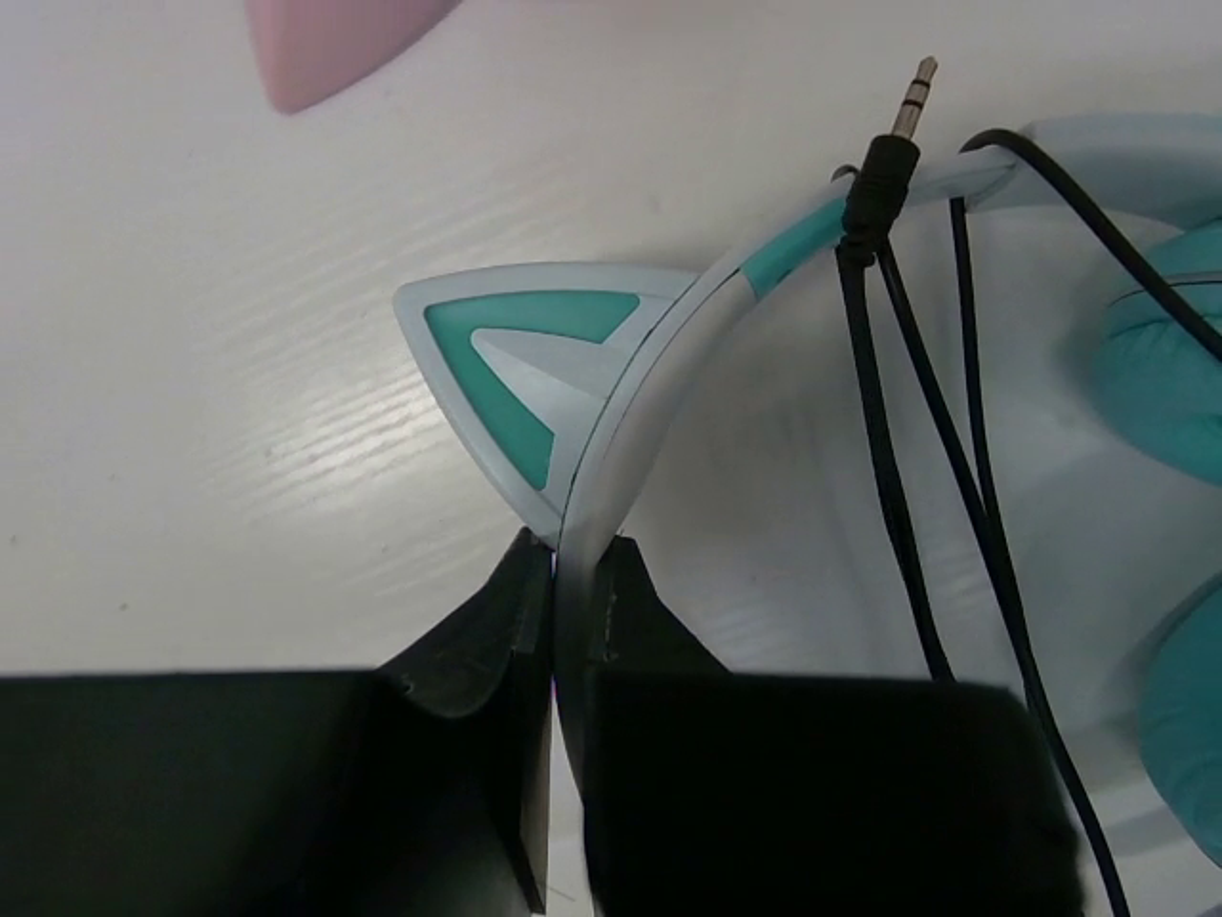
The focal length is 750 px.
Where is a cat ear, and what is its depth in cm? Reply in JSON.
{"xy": [524, 348], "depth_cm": 13.0}
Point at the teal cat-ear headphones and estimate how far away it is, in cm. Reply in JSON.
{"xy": [562, 367], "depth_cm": 13.0}
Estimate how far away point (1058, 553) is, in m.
0.18
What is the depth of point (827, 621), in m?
0.19
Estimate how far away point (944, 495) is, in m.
0.18
